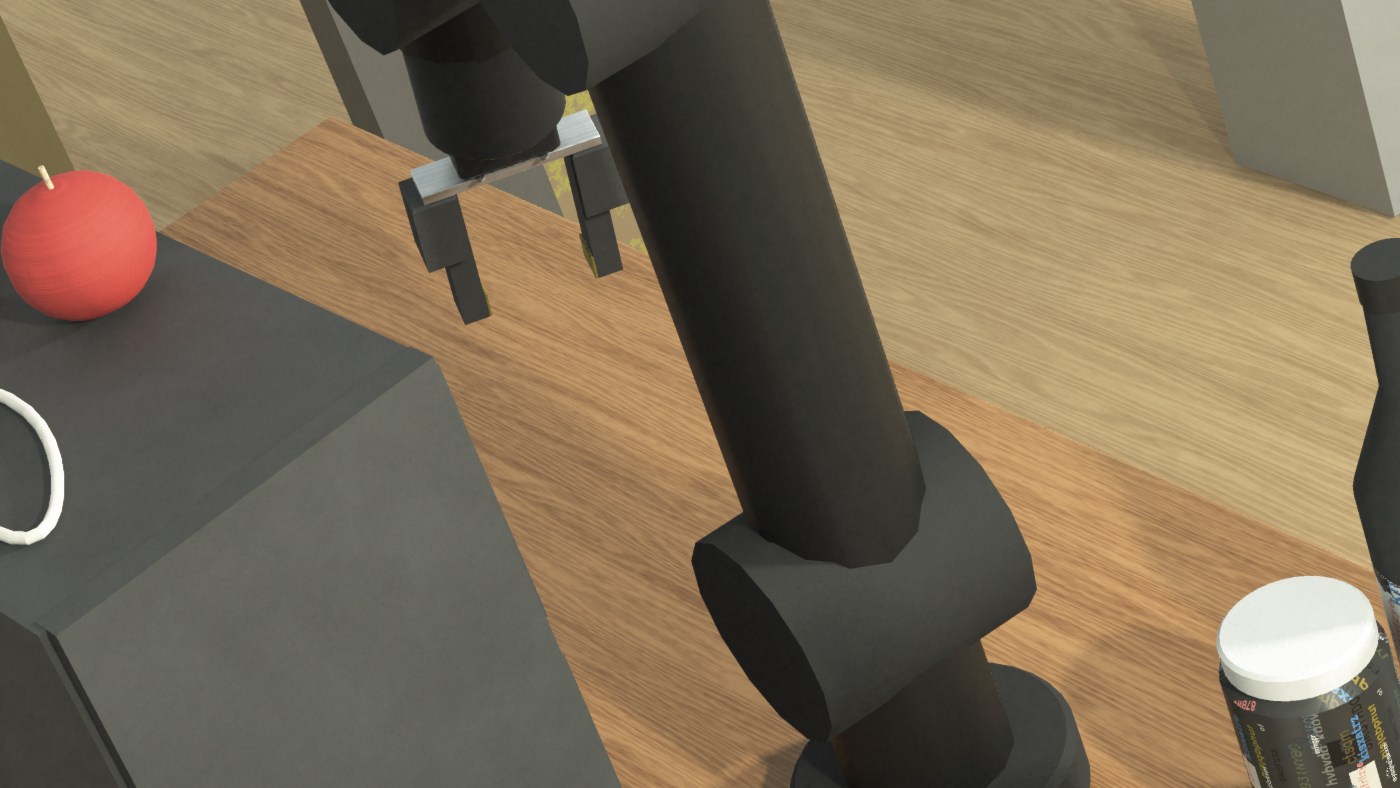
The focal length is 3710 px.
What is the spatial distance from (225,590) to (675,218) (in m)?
0.301

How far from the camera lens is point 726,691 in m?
1.940

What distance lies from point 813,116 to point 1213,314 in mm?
684

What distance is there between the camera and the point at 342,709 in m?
1.411

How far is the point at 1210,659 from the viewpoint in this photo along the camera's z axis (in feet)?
6.040

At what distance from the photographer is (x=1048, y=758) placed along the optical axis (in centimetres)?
176.5

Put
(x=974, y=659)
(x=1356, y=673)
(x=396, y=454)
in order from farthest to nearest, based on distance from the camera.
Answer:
(x=974, y=659) → (x=1356, y=673) → (x=396, y=454)

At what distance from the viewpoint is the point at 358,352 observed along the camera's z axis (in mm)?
1413

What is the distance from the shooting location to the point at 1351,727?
1603 millimetres

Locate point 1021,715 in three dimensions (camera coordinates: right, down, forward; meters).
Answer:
(0.156, 0.156, 1.797)

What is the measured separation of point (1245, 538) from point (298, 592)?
26.77 inches

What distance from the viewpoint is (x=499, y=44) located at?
5.807 feet

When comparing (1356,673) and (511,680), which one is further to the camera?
(1356,673)

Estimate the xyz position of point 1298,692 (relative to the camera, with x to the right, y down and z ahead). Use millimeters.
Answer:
(257, 128, 1593)

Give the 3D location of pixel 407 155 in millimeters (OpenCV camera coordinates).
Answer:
(-199, -162, 2517)

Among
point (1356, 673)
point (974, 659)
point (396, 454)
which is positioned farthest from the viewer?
point (974, 659)

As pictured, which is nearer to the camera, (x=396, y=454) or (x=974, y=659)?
(x=396, y=454)

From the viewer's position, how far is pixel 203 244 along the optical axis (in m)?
2.506

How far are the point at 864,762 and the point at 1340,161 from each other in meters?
1.939

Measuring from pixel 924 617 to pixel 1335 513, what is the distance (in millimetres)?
1608

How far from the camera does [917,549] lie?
168.3 centimetres

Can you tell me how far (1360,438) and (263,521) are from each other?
208.0 centimetres
